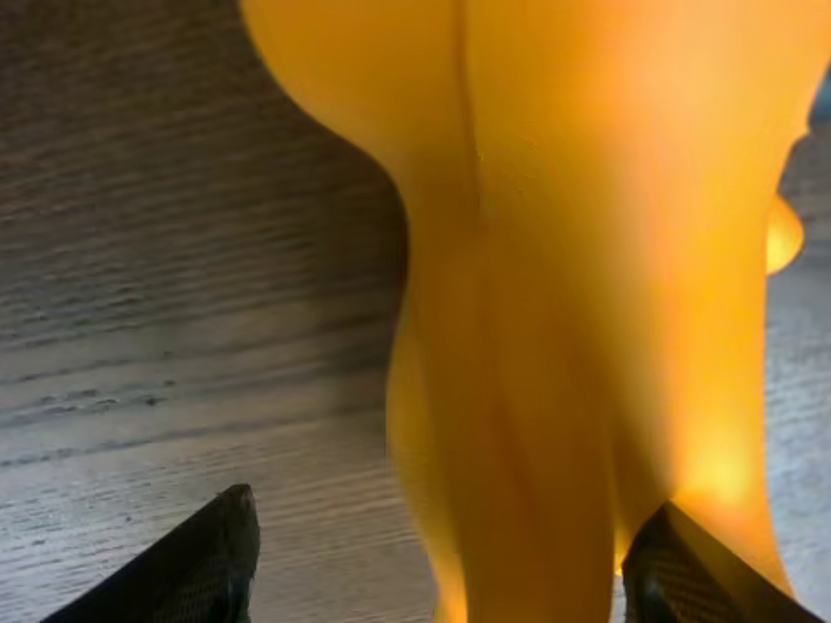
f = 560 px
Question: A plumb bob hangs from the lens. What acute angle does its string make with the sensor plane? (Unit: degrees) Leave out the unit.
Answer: 70

